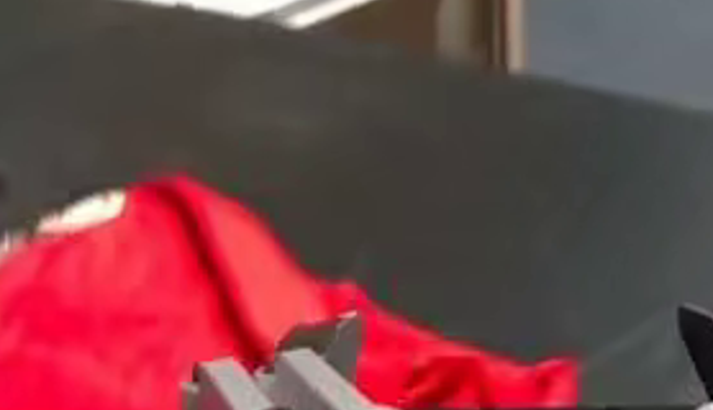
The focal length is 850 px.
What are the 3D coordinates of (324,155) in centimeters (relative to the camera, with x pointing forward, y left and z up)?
(52.2, 1.8, 3.1)

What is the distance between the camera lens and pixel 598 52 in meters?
2.928

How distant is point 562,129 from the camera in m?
0.537

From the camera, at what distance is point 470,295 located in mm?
390

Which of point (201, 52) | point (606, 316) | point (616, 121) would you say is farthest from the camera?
point (201, 52)

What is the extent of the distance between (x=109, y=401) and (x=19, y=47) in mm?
496

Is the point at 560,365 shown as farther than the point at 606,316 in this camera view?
No

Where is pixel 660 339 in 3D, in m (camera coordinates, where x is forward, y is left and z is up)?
(0.352, -0.130, -0.058)

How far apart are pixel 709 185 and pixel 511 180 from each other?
0.114 meters

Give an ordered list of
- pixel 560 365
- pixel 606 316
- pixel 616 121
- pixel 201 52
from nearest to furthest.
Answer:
pixel 560 365
pixel 606 316
pixel 616 121
pixel 201 52

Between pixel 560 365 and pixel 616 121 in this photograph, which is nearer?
pixel 560 365

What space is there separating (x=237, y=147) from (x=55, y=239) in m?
0.184

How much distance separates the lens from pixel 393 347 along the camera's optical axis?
32.7 cm

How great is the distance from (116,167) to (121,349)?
0.219m

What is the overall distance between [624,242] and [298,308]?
0.577ft

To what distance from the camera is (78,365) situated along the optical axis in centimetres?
31.3

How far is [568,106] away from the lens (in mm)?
565

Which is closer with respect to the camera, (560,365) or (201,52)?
(560,365)

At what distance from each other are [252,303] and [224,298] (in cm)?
1.5

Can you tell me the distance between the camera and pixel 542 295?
386 mm

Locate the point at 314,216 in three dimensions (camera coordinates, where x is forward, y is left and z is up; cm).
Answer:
(45.9, 2.1, -0.5)

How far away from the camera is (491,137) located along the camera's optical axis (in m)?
0.531

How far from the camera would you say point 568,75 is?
2.771 meters
